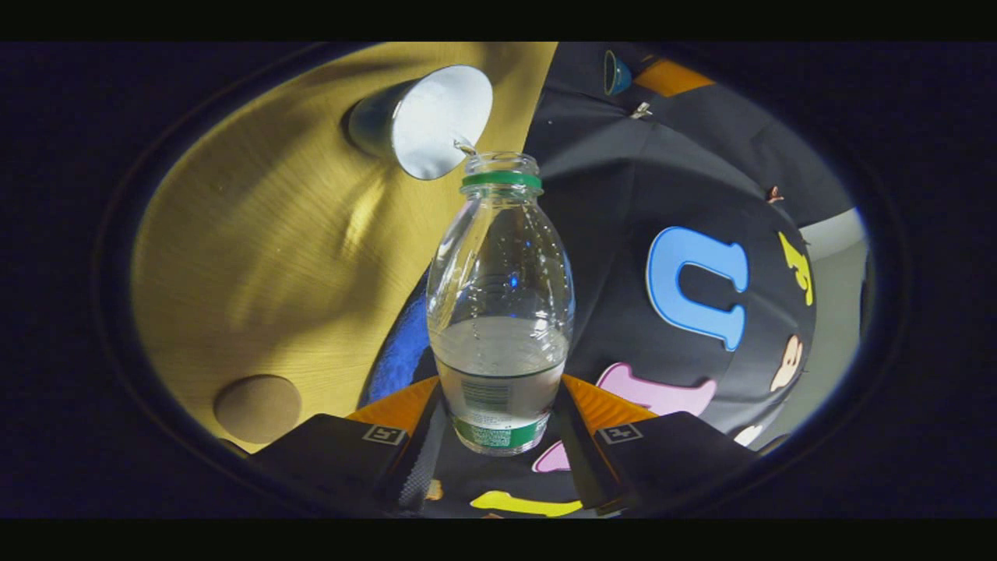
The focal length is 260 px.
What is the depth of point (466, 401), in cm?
11.1
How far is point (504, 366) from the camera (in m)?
0.10
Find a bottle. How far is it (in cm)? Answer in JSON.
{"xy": [500, 289], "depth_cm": 9.1}
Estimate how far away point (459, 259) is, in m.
0.09
